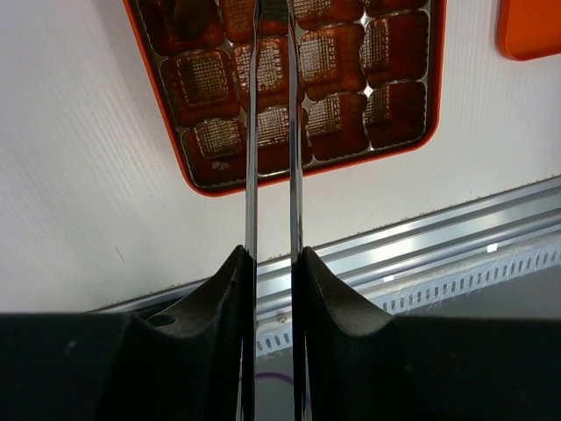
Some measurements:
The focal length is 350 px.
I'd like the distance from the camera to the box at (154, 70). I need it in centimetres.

About 20 cm.

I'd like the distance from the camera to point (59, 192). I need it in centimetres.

About 28 cm.

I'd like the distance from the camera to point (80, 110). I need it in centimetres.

About 25 cm.

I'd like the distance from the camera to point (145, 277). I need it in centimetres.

About 33 cm.

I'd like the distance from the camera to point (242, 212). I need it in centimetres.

About 32 cm.

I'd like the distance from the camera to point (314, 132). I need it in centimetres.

About 26 cm.

